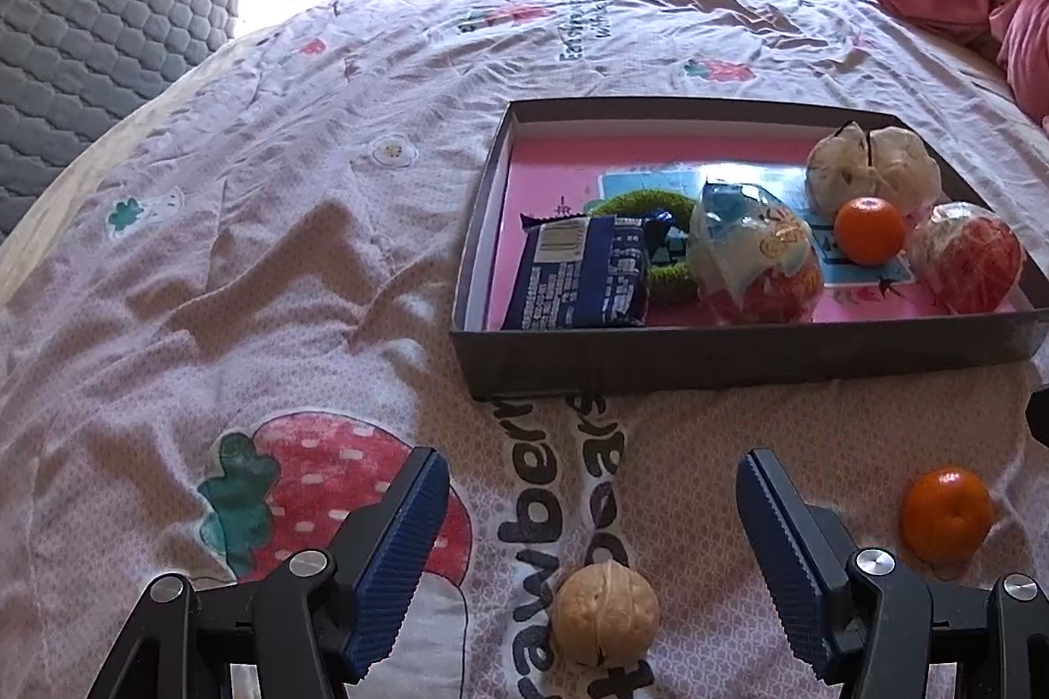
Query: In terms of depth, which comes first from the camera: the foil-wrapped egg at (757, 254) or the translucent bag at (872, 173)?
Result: foil-wrapped egg
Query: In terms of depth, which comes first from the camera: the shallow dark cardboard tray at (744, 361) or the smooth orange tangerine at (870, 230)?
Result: shallow dark cardboard tray
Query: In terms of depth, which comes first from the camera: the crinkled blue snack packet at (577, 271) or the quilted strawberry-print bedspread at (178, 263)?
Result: crinkled blue snack packet
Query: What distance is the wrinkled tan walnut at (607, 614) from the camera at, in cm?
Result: 13.5
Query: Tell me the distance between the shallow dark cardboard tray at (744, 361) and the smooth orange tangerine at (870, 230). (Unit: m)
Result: 0.115
